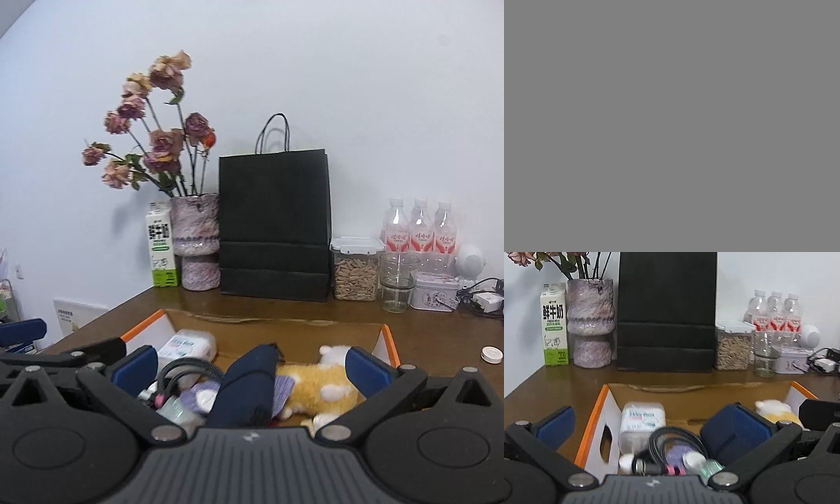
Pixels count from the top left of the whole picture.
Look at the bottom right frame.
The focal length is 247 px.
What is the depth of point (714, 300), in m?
0.604
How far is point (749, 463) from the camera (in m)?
0.066
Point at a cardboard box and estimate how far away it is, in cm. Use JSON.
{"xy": [603, 416], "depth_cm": 30.7}
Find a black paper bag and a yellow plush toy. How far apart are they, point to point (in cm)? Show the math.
Black paper bag: pixel (667, 310), depth ~ 62.0 cm
Yellow plush toy: pixel (775, 410), depth ~ 33.5 cm
Gap across the image ~ 24.1 cm
Depth gap = 62.0 - 33.5 = 28.5 cm
Distance = sqrt(gap across the image**2 + depth gap**2) = sqrt(24.1**2 + 28.5**2) = 37.3 cm
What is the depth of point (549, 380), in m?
0.563
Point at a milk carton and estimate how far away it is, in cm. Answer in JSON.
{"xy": [554, 329], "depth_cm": 64.8}
